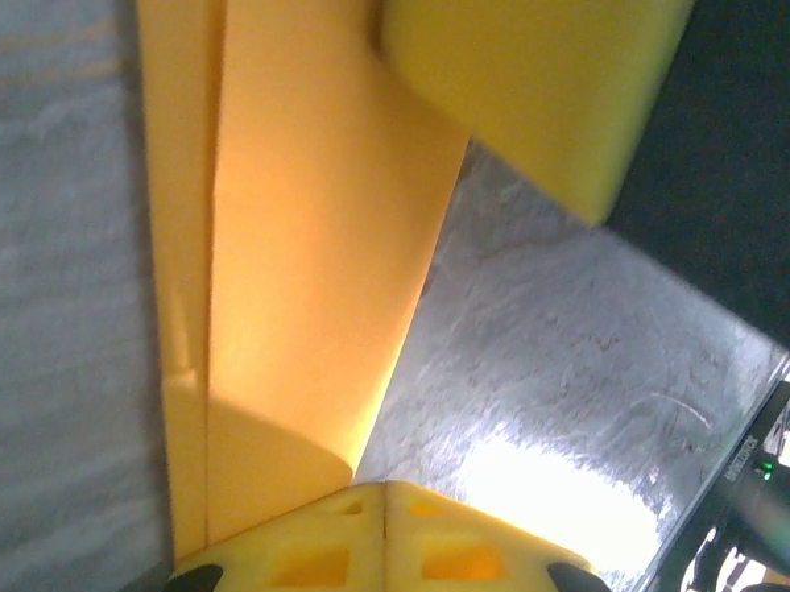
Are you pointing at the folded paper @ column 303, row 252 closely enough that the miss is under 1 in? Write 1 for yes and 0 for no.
0
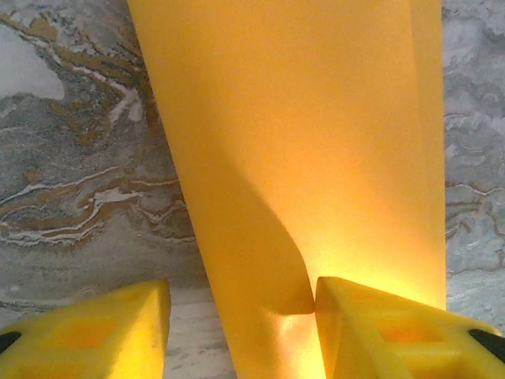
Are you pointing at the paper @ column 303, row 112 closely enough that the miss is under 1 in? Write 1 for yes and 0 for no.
0
